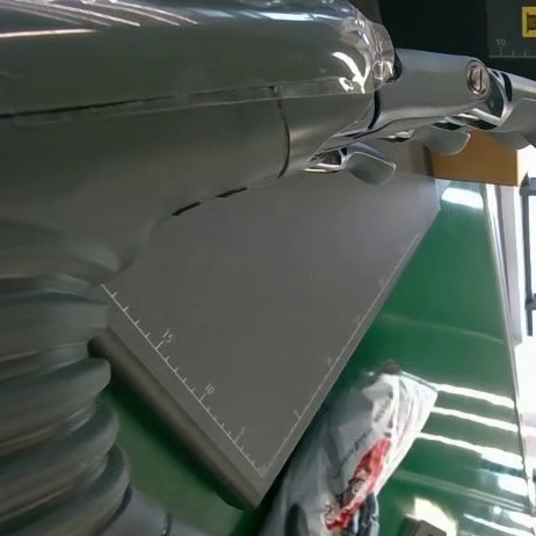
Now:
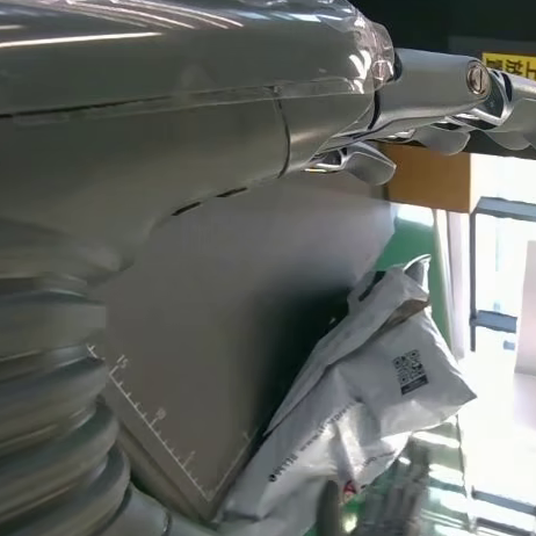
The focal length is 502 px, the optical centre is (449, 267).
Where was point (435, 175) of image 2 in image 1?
[481, 147]
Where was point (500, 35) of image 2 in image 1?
out of view
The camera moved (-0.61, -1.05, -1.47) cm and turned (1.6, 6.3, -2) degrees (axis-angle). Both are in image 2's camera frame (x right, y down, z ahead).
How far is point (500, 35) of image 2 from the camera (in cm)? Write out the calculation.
Match in image 1: out of view, so can't triangulate
Depth ≈ 35.0 cm
